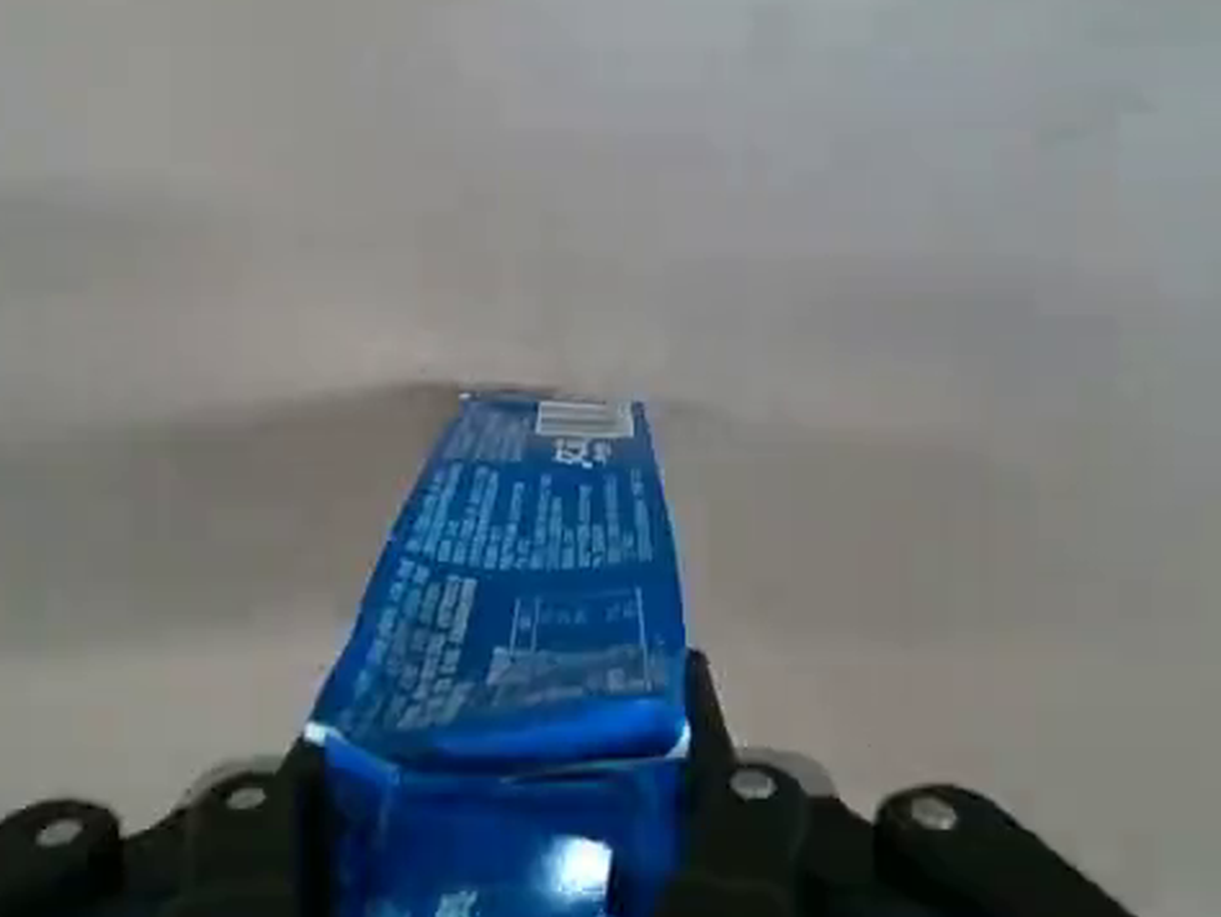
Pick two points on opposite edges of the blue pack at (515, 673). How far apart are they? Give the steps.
Physical span ≈ 4.9 cm
Endpoints: (331, 673), (683, 673)
Span in the image = 683 - 331 = 352 px
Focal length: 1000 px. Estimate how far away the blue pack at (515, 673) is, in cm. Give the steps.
Distance from the camera = focal length * physical span / span in the image = 1000 * 4.9 / 352 = 13.9 cm
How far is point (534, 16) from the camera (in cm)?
30.1
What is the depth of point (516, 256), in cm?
31.7
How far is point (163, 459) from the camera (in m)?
0.30
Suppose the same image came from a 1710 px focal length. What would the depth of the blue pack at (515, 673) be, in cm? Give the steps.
Distance from the camera = focal length * physical span / span in the image = 1710 * 4.9 / 352 = 23.8 cm
